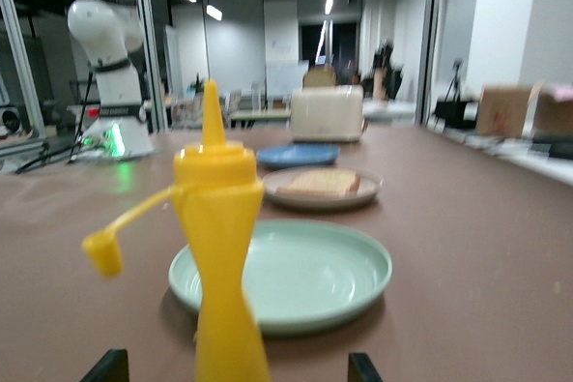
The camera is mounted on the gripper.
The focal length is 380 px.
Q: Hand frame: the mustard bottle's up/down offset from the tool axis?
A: up by 7.3 cm
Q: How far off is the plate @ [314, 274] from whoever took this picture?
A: around 35.1 cm
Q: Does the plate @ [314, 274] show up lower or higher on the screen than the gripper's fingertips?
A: higher
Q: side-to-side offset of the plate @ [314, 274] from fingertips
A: right by 5.8 cm
